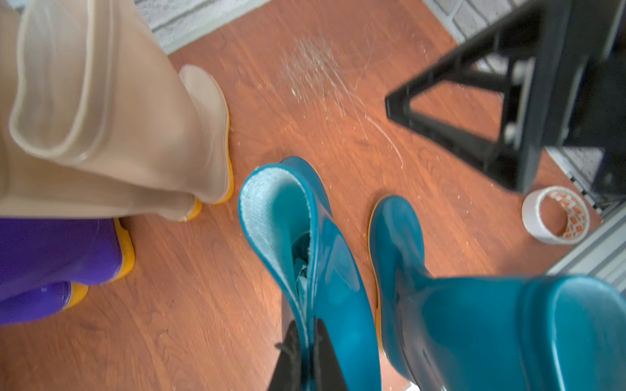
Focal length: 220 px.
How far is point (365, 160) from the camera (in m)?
0.406
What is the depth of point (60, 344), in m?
0.343
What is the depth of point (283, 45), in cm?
44.9
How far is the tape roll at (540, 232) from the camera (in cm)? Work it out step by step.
Real span: about 9.3 cm
Edge pixels: (555, 186), (555, 244)
Apparent span = 244 - 186 = 58 px
Depth = focal length * real span / apparent span = 220 * 9.3 / 58 = 35.3 cm
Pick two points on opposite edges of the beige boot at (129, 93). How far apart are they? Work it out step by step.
Real span: about 12.1 cm
Edge pixels: (109, 176), (147, 26)
Apparent span = sqrt((147 - 109)^2 + (176 - 26)^2) = 155 px
